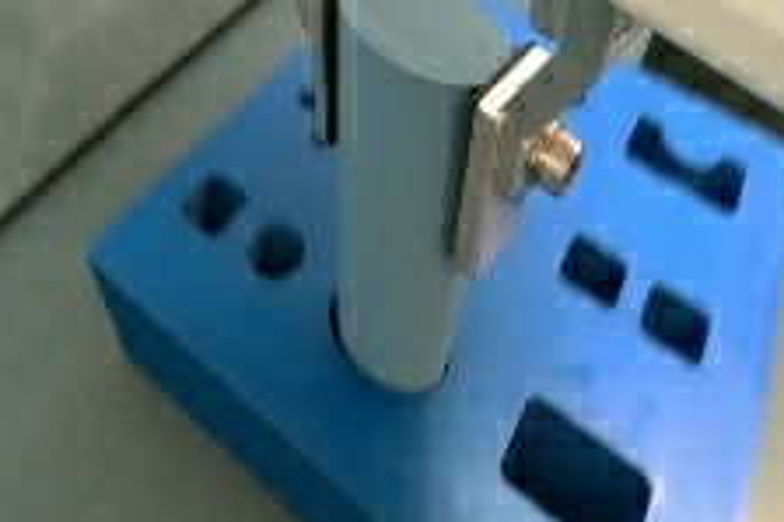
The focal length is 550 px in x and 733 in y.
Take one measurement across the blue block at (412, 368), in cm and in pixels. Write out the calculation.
Physical span ≈ 24.2 cm
Edge pixels: (117, 320), (759, 425)
Span in pixels = sqrt((759 - 117)^2 + (425 - 320)^2) = 651 px
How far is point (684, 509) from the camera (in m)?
0.171
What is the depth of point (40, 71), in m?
0.291
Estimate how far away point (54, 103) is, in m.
0.295
